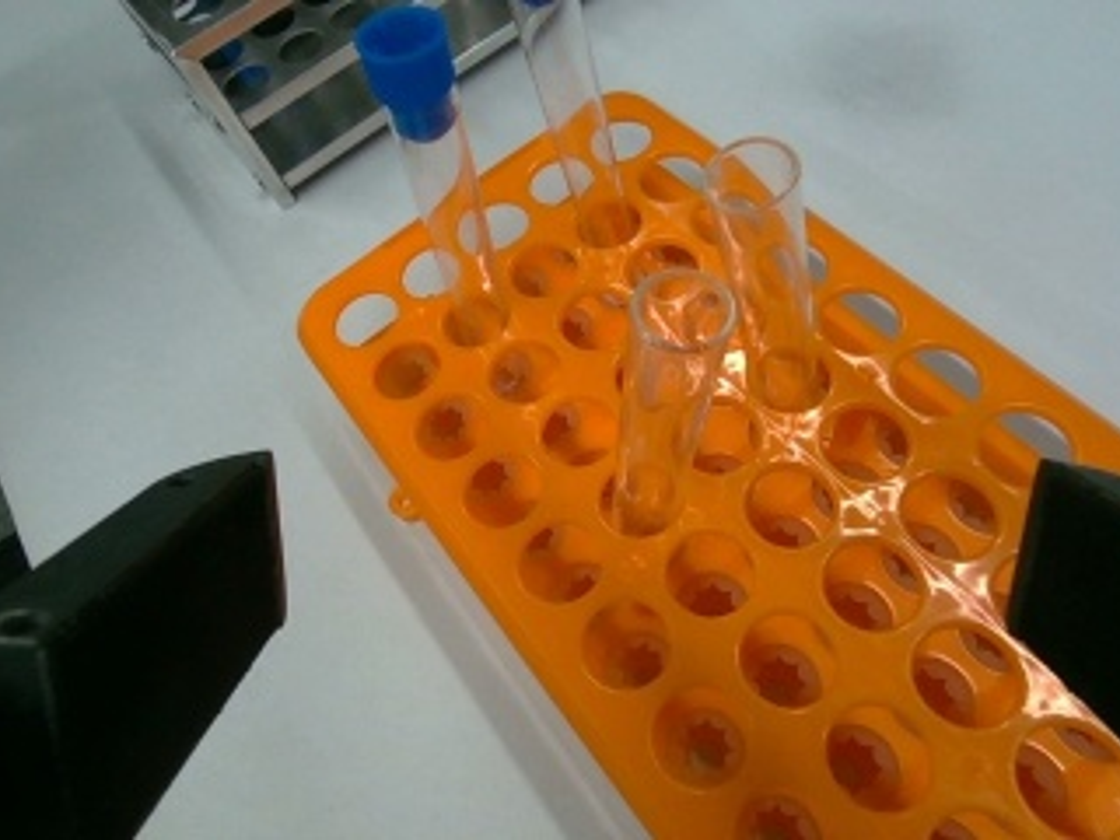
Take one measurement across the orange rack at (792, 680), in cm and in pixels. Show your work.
Real size ≈ 12.6 cm
Edges: (609, 775), (942, 308)
Size in the image = √((942 - 609)² + (775 - 308)²) = 574 px
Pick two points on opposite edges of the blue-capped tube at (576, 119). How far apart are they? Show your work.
Real size ≈ 1.3 cm
Edges: (550, 127), (604, 111)
Size in the image = √((604 - 550)² + (127 - 111)²) = 56 px
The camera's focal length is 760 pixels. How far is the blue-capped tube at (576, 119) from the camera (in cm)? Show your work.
Depth = focal length · real size / size in the image = 760 · 1.3 / 56 = 17.6 cm
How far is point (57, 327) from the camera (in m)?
0.30
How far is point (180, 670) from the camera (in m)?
0.07
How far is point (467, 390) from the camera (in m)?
0.19
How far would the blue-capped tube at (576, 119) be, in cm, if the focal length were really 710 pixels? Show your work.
Depth = focal length · real size / size in the image = 710 · 1.3 / 56 = 16.5 cm
